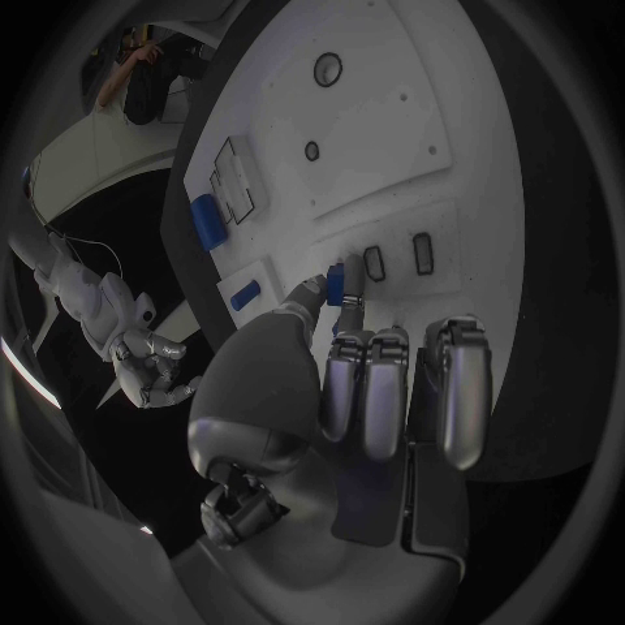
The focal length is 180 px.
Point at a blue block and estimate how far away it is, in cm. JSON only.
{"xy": [207, 218], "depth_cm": 20.0}
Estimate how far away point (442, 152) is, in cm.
7.1
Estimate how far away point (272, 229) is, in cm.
18.1
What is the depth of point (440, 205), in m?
0.086
